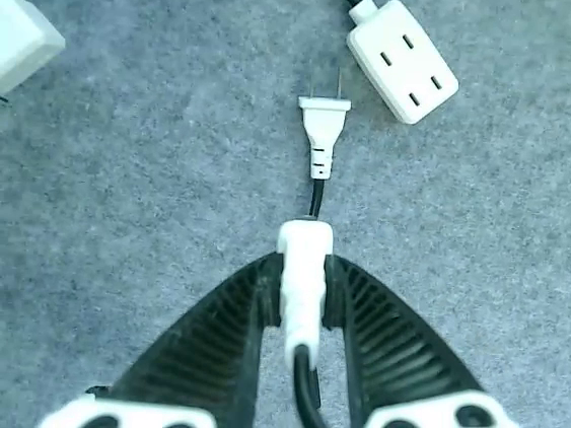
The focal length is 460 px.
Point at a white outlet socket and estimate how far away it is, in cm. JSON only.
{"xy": [403, 62], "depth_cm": 20.2}
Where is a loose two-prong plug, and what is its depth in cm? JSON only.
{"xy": [325, 124], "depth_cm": 21.4}
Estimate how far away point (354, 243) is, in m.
0.241
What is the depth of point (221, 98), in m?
0.215
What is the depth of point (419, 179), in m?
0.237
